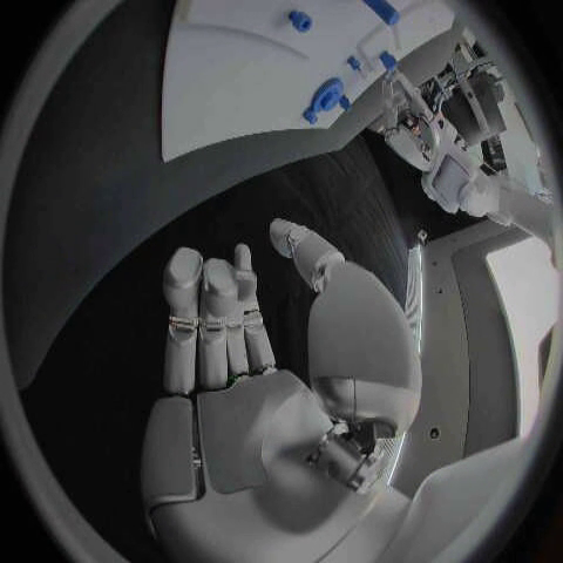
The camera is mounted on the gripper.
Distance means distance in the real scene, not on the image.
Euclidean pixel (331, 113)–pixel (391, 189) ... 2.66 m
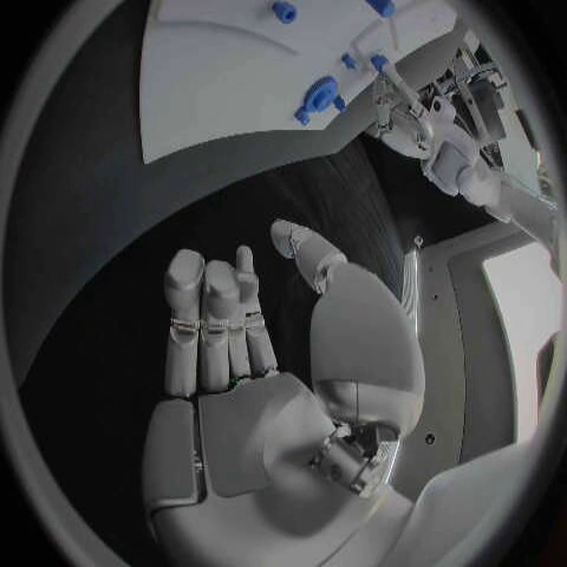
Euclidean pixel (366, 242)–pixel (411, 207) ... 1.57 m
